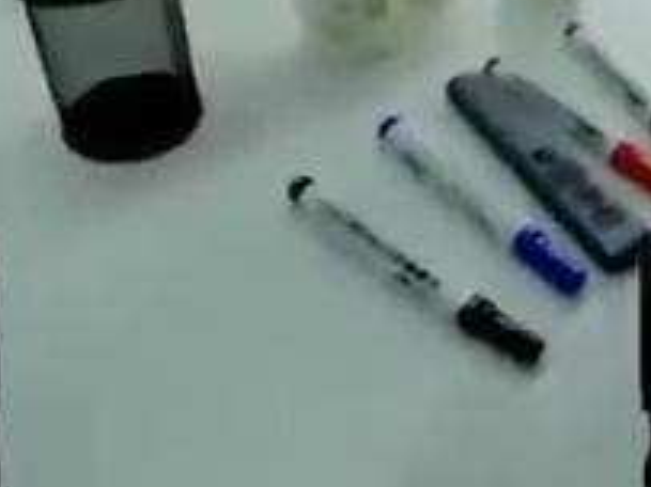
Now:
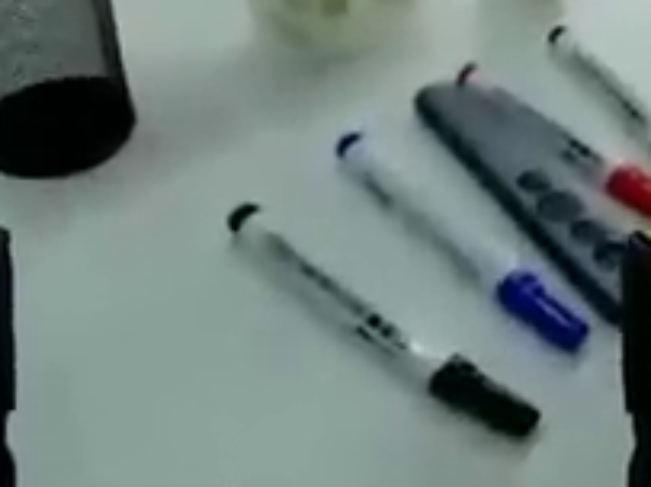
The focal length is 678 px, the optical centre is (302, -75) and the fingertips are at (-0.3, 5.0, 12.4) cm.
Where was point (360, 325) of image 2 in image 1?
[399, 271]
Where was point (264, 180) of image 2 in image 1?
[317, 157]
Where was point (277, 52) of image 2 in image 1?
[325, 49]
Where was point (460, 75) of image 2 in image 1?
[485, 66]
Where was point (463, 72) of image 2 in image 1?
[488, 63]
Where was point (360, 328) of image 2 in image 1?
[399, 274]
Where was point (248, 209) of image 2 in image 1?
[305, 182]
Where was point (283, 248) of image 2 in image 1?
[335, 212]
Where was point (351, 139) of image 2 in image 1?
[390, 122]
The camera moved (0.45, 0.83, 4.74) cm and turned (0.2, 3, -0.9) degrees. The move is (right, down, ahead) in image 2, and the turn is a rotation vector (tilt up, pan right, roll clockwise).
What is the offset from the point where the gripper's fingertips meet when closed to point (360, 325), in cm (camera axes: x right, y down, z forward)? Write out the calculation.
In image 1: (399, 271)
Lens distortion: too large to triangulate
Depth by eye ≈ 18.1 cm
Right of the camera ≈ 1.8 cm
Down from the camera ≈ 12.3 cm
Offset = (right, down, depth) − fingertips = (1.8, 12.3, 18.1) − (-0.3, 5.0, 12.4) = (2.1, 7.3, 5.7) cm
Between the fingers? no
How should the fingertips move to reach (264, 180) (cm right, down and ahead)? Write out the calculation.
In image 1: (317, 157)
Lens distortion: too large to triangulate
Depth by eye ≈ 26.9 cm
Right of the camera ≈ -1.6 cm
Down from the camera ≈ 10.7 cm
Offset = (right, down, depth) − fingertips = (-1.6, 10.7, 26.9) − (-0.3, 5.0, 12.4) = (-1.3, 5.7, 14.5) cm
Between the fingers? no
